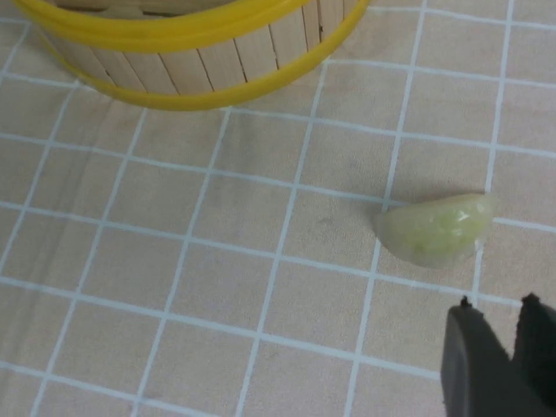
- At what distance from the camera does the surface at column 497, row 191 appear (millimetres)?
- approx. 266 mm
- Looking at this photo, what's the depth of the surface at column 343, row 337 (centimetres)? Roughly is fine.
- approx. 25 cm
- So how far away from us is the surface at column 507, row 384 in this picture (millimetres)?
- approx. 82 mm
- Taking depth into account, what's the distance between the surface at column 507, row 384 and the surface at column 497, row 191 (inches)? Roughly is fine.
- approx. 8 in
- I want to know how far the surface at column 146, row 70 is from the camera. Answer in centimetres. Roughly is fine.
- approx. 27 cm
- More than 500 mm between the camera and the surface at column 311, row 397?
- no
